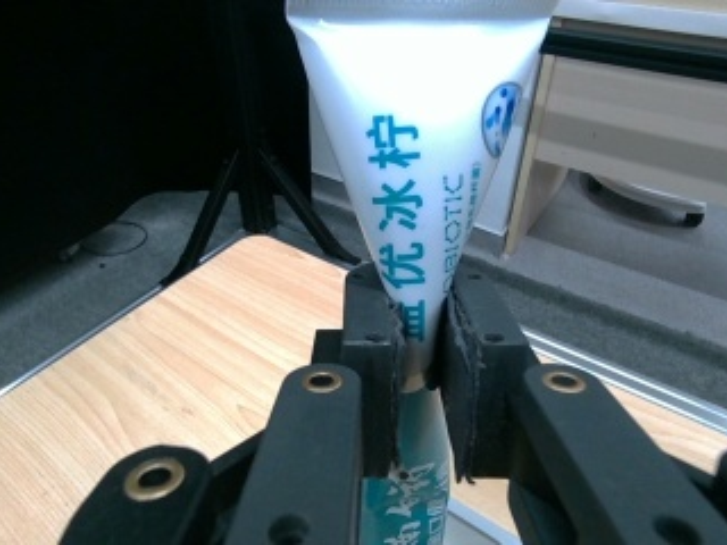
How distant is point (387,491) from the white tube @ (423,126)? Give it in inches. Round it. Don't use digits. Three inches
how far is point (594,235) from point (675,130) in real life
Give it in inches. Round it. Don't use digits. Twenty-one inches
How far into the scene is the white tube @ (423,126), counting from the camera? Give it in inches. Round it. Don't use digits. Three inches
